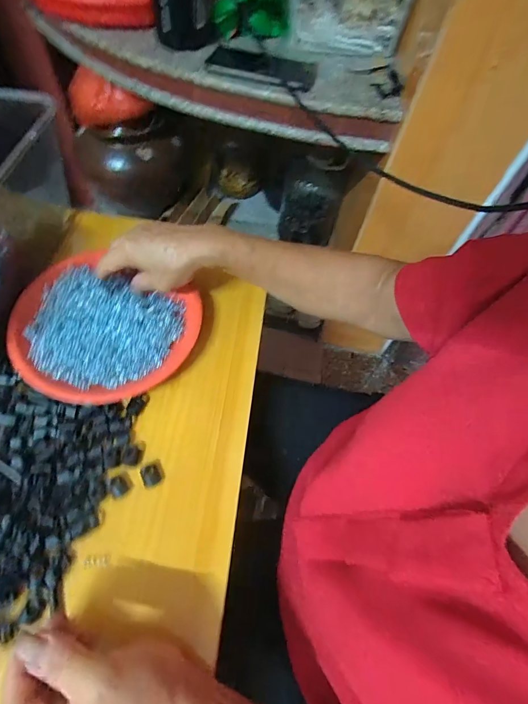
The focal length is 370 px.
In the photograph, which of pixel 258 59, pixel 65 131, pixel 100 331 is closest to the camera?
pixel 100 331

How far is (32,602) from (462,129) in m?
0.76

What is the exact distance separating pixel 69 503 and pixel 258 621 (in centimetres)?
27.1

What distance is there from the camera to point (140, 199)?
3.451 ft

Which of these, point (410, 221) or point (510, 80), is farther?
point (410, 221)

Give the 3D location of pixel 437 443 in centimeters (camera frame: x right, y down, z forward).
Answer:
(10.9, 5.7, 24.6)

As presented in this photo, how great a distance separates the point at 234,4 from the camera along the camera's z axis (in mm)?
573

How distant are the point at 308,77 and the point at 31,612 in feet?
2.64

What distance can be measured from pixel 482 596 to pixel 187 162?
121.4 cm

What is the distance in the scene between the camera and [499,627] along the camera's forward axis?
172 mm

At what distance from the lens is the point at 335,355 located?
1.03 meters

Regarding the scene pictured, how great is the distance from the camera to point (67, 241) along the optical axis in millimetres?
479

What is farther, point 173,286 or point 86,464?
point 173,286

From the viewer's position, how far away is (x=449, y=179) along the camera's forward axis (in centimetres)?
65.4

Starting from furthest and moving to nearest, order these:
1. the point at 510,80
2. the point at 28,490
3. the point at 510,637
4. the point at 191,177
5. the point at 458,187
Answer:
1. the point at 191,177
2. the point at 458,187
3. the point at 510,80
4. the point at 28,490
5. the point at 510,637

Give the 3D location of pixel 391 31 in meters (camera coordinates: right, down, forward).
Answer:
(0.215, -0.547, 0.621)

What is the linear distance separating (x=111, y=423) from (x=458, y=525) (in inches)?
11.49

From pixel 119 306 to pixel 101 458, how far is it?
0.16 meters

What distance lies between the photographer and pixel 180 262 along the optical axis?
36.0 cm

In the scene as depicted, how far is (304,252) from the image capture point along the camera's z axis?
38.5cm

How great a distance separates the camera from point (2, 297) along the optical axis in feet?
1.19

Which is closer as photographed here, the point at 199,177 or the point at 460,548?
the point at 460,548

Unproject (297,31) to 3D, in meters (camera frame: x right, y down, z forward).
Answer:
(0.053, -0.531, 0.595)
